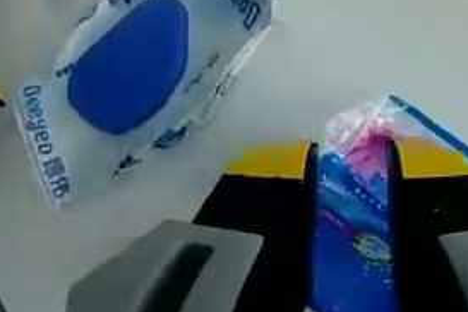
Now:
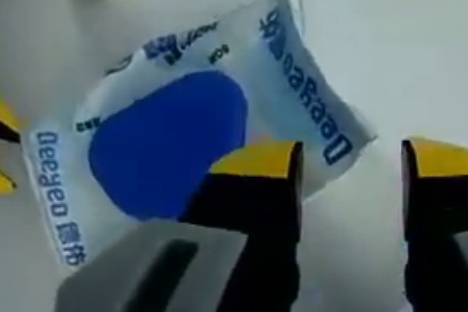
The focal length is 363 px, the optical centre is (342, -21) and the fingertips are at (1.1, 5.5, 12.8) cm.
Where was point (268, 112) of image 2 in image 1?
[203, 12]
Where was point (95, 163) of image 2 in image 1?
[73, 98]
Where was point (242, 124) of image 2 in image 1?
[185, 30]
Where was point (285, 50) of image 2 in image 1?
out of view
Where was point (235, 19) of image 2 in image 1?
out of view
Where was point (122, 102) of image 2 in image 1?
[92, 40]
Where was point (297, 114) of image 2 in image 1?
[223, 5]
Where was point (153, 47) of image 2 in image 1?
out of view
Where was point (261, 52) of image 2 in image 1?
out of view
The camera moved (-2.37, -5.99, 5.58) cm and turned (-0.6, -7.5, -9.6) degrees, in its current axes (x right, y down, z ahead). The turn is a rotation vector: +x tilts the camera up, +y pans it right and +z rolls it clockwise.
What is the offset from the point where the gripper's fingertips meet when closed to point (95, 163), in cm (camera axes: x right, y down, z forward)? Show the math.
In image 1: (73, 98)
Lens distortion: too large to triangulate
Estimated depth: about 15.6 cm
Right of the camera: about -14.6 cm
Down from the camera: about 10.9 cm
Offset = (right, down, depth) - fingertips = (-14.6, 10.9, 15.6) - (1.1, 5.5, 12.8) = (-15.7, 5.4, 2.8) cm
Would closing now pinch that exact spot? no
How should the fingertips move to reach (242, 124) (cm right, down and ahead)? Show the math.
In image 1: (185, 30)
Lens distortion: too large to triangulate
Estimated depth: about 16.3 cm
Right of the camera: about -4.9 cm
Down from the camera: about 7.1 cm
Offset = (right, down, depth) - fingertips = (-4.9, 7.1, 16.3) - (1.1, 5.5, 12.8) = (-6.0, 1.6, 3.5) cm
Would closing now pinch that exact spot? no
